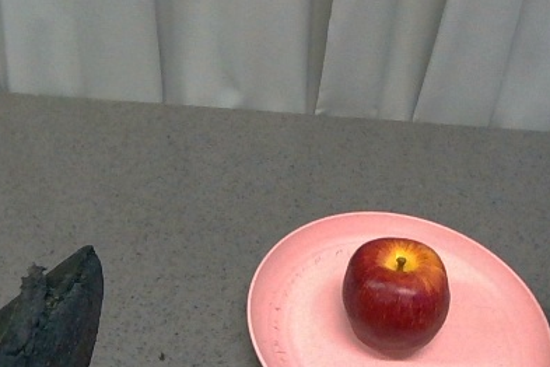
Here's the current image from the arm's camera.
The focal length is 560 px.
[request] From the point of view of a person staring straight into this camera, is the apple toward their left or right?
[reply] left
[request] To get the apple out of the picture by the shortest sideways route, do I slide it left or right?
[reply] right
